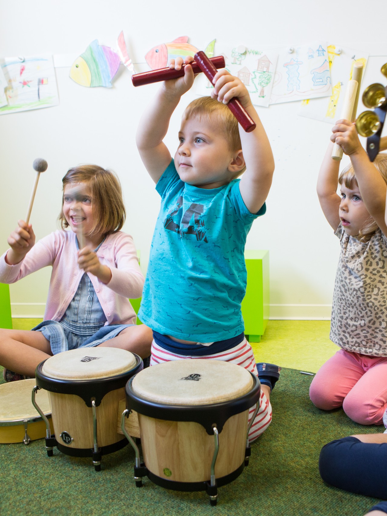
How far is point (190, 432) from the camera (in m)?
0.946
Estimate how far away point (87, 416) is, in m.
1.081
